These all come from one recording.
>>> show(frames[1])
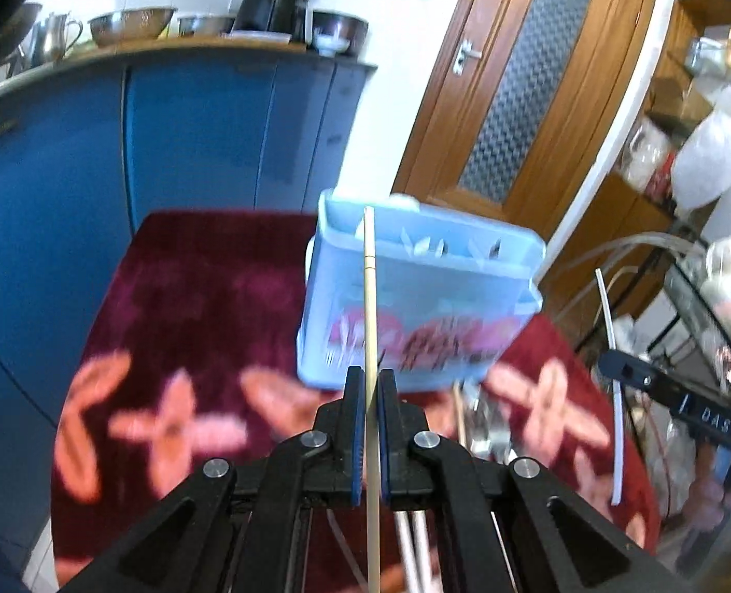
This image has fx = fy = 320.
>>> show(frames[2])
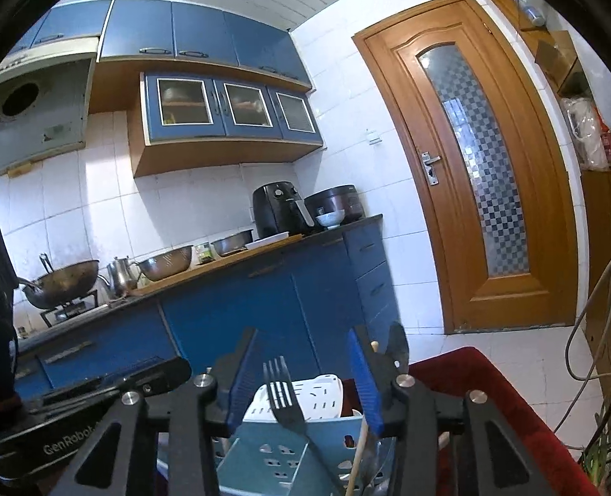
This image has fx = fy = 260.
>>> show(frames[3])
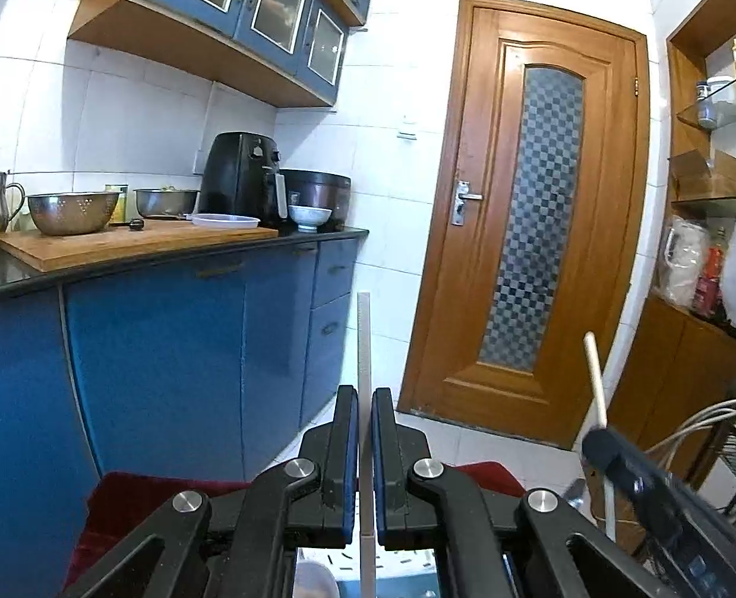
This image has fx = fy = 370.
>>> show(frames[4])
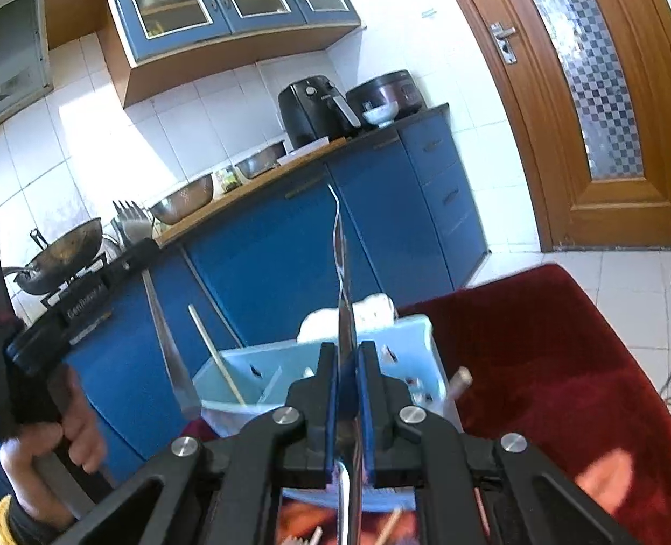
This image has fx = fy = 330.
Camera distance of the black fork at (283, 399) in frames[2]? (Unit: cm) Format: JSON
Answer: {"answer_cm": 14.6}
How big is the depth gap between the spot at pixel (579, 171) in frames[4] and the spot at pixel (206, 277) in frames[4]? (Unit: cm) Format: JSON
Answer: {"answer_cm": 33.7}
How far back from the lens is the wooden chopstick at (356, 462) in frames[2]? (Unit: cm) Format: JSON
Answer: {"answer_cm": 11.6}
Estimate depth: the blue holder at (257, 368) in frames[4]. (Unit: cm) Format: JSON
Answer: {"answer_cm": 26.8}
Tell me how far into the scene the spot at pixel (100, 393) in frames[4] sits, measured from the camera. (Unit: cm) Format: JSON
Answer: {"answer_cm": 54.5}
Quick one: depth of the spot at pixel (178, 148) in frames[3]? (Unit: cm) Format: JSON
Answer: {"answer_cm": 107.6}
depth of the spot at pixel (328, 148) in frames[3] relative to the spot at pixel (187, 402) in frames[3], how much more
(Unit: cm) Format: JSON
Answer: {"answer_cm": 82.4}
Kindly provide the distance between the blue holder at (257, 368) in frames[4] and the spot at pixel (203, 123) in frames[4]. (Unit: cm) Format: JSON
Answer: {"answer_cm": 121.8}
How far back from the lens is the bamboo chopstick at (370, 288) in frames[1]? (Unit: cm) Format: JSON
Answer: {"answer_cm": 13.9}
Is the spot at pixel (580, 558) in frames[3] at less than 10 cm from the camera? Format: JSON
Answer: {"answer": true}
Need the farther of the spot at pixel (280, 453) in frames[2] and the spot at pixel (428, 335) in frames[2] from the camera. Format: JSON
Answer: {"answer": "spot at pixel (428, 335) in frames[2]"}
